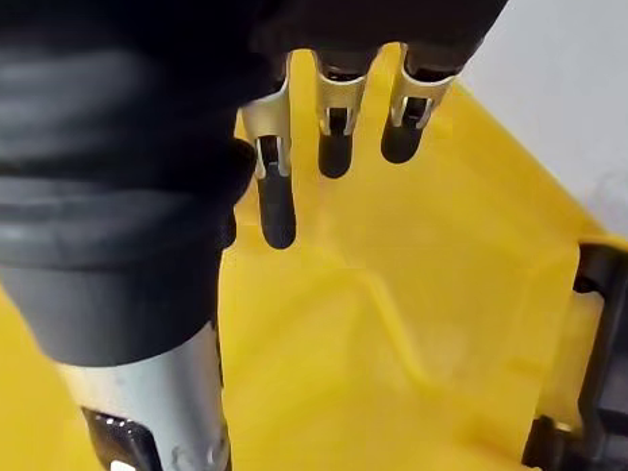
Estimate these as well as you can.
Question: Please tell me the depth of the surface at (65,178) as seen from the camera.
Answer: 4.4 cm

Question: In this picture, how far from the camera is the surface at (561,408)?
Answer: 22.7 cm

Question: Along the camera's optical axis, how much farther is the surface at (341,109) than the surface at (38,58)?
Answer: 11.3 cm

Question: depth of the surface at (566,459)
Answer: 22.9 cm

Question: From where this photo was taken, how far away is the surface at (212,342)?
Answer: 6.1 cm

